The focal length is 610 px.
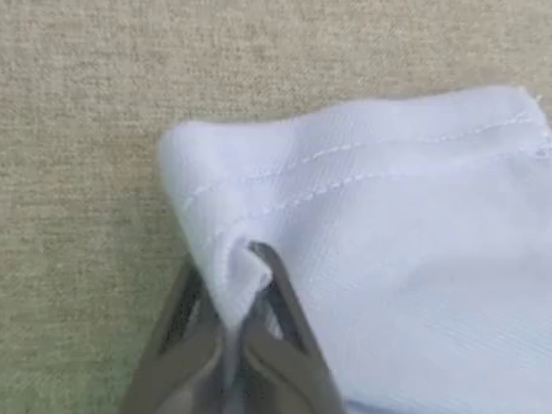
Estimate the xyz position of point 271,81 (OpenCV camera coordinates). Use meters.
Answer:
(-0.001, -0.026, 0.125)

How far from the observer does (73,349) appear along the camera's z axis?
0.333 ft

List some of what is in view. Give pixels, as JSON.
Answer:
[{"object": "garment", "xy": [407, 205]}]

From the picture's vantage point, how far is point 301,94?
12.7 cm

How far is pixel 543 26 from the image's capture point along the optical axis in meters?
0.15

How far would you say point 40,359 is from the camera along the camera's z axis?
99mm

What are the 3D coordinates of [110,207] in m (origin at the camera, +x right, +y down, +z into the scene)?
(-0.031, 0.000, 0.108)

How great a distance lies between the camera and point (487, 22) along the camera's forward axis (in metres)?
0.15

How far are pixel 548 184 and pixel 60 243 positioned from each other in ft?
0.36

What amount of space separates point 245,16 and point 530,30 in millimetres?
73

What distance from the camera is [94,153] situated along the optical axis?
0.357 feet

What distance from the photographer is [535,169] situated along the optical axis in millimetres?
146

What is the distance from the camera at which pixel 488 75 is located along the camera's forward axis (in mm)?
146
